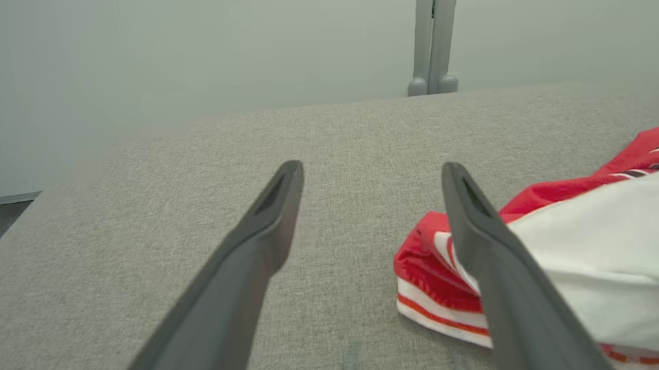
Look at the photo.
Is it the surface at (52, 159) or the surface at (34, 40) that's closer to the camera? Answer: the surface at (34, 40)
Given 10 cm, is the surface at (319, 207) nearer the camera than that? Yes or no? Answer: no
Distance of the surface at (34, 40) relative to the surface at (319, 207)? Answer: 66.9 cm
